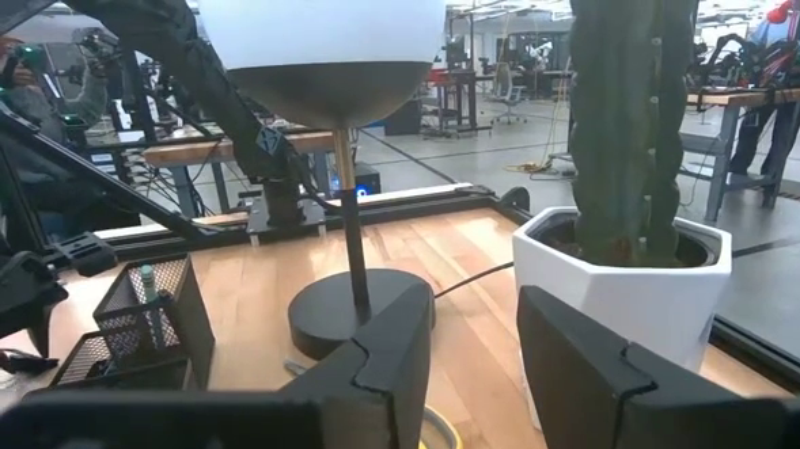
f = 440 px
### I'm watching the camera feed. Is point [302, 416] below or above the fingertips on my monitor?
below

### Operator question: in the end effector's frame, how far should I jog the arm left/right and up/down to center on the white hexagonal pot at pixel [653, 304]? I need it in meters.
0.116 right and 0.065 down

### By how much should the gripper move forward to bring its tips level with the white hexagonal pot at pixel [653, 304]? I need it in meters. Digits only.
0.127

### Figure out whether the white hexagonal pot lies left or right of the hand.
right

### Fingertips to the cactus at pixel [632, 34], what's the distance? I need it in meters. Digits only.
0.213

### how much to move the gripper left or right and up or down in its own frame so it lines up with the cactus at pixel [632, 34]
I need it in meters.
0.099 right and 0.080 up

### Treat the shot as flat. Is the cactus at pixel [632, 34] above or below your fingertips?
above

